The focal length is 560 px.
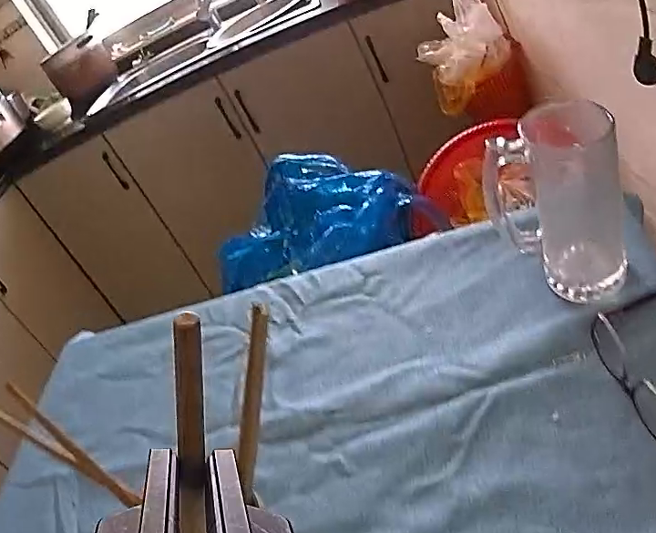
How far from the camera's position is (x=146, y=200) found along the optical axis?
5.195ft

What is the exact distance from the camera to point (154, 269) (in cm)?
174.3

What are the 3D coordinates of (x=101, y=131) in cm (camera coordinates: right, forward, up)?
(-61.1, 143.6, 38.8)

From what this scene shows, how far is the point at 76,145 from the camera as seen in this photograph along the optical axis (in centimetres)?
145.5

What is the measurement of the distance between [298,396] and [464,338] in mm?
157

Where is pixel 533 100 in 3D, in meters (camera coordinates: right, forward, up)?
(0.482, 1.178, 0.373)

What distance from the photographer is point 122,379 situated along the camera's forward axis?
0.593 metres

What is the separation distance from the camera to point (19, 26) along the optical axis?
169.6 centimetres

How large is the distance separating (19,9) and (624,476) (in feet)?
7.005

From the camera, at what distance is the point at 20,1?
1.655 meters

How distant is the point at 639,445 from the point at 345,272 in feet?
1.157

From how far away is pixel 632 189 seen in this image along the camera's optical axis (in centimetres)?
77.1

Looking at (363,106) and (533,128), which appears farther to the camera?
(363,106)

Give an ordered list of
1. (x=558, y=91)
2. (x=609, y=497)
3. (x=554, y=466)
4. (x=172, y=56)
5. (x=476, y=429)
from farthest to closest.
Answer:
(x=172, y=56) > (x=558, y=91) > (x=476, y=429) > (x=554, y=466) > (x=609, y=497)

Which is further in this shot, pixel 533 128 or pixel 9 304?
pixel 9 304

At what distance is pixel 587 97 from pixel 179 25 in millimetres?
1424

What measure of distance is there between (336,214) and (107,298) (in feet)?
4.242

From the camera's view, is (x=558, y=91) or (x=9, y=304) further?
(x=9, y=304)

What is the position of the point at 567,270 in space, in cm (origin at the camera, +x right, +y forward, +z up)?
(21.0, 45.7, 0.1)

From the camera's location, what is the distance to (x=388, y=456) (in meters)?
0.412

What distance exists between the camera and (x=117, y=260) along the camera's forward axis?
1.714 metres

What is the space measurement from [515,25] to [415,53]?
1.083ft

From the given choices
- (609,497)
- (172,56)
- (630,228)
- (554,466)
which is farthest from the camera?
(172,56)
